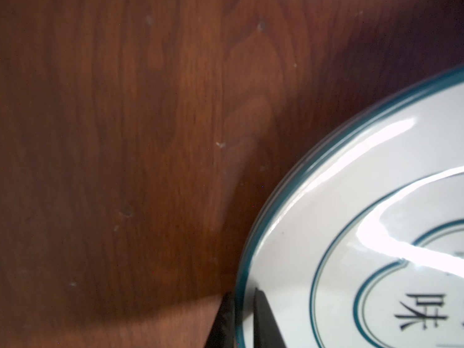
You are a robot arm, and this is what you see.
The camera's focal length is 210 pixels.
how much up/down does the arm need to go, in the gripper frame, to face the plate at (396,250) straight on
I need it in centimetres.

up 2.1

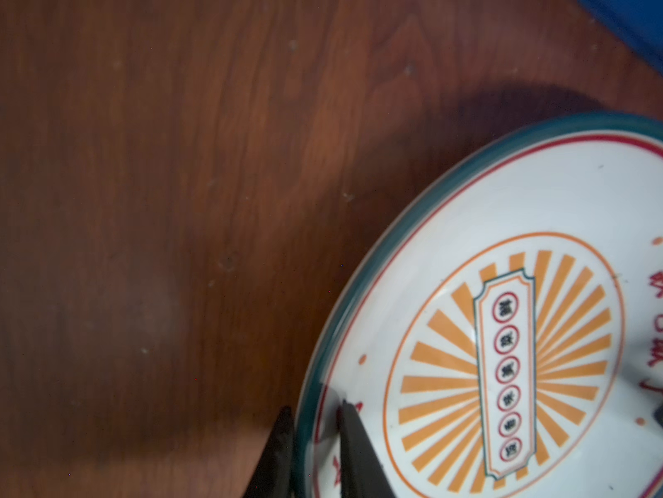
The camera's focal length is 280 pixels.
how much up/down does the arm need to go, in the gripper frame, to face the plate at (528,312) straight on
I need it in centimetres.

up 2.1

